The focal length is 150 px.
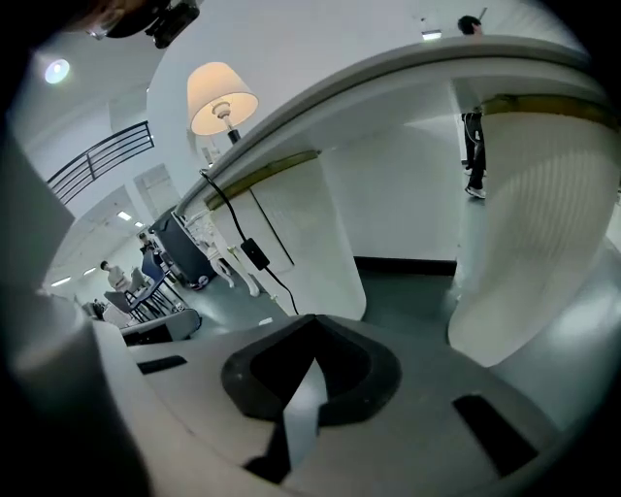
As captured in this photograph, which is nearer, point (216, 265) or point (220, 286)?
point (216, 265)

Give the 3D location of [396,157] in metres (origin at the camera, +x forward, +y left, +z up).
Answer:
(0.473, -0.316, 0.336)

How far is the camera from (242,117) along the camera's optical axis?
1.180 ft

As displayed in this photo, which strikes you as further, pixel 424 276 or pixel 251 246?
pixel 424 276

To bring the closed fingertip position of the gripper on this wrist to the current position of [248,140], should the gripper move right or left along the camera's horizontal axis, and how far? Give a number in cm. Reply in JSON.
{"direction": "left", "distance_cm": 6.8}

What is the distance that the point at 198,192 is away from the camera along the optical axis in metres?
0.235

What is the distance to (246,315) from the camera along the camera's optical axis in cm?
100.2

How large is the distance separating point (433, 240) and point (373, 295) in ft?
1.380

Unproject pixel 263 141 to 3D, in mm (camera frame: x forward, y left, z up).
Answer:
(154, 61, 128)

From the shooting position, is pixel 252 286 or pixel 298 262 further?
pixel 252 286

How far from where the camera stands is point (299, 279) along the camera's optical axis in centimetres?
42.1

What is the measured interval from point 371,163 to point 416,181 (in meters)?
0.196

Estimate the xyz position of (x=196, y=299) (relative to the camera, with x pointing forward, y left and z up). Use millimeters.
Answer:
(1510, 1474, -679)

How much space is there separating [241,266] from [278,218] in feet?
2.966

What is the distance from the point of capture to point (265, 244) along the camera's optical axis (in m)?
0.355

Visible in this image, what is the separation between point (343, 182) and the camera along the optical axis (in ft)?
2.133

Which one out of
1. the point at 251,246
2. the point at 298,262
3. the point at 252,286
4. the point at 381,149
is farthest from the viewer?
the point at 252,286

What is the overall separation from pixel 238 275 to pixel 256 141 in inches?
66.84

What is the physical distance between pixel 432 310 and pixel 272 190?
81.2cm

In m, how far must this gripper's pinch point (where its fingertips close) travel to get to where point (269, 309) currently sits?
1.013

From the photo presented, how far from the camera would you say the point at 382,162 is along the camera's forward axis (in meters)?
0.511

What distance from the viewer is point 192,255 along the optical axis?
1.622 metres

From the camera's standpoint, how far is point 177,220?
1.454m

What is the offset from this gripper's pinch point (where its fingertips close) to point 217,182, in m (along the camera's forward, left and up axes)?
(0.109, 0.157, 0.162)

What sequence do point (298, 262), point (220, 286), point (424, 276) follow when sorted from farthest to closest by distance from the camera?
point (220, 286) > point (424, 276) > point (298, 262)

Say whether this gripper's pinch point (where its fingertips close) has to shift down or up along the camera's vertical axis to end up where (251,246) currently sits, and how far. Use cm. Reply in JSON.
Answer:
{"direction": "up", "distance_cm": 5.2}

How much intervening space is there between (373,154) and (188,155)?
1953mm
